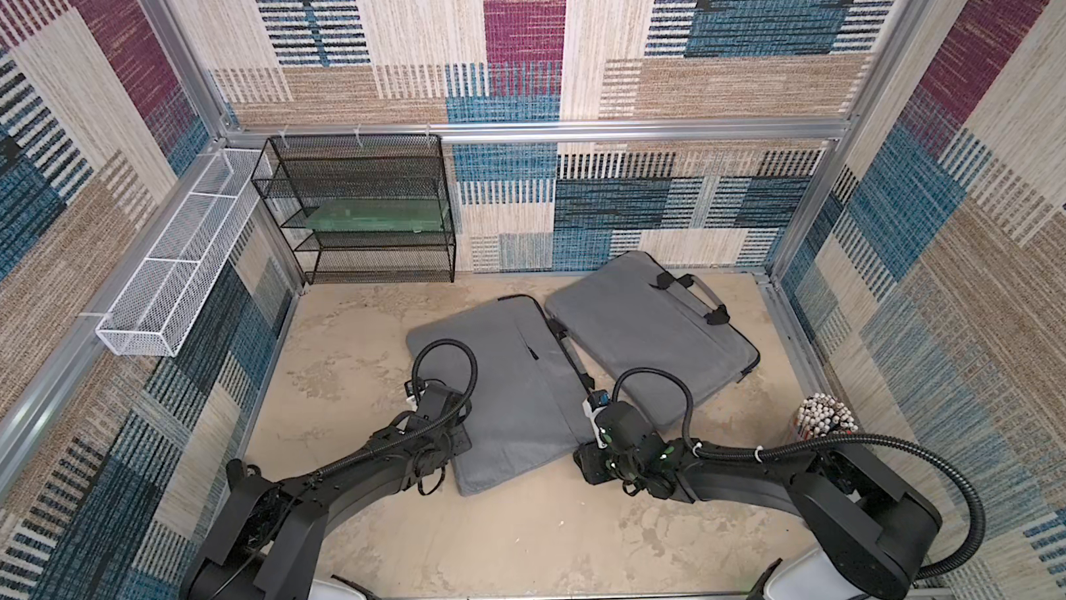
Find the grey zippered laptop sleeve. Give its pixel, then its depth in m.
(530, 408), 0.962 m
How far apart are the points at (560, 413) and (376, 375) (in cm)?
40.0
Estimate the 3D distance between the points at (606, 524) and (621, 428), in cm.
24.1
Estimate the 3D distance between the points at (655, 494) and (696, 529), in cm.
23.6
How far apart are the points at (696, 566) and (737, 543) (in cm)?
8.4
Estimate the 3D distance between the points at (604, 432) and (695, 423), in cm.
33.3
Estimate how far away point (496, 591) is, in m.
0.80
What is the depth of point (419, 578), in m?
0.81
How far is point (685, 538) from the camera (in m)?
0.85
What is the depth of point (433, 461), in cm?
68.9
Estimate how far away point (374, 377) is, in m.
1.06
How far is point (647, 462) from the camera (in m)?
0.72
